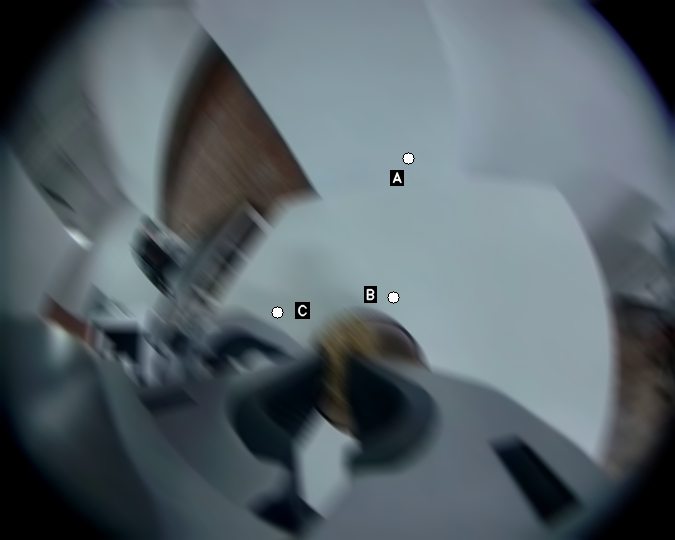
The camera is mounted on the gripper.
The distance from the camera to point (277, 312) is 27.4 cm.
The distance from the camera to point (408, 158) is 29.0 cm.
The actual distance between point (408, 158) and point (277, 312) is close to 41.4 cm.
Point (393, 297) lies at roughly 20.4 cm from the camera.
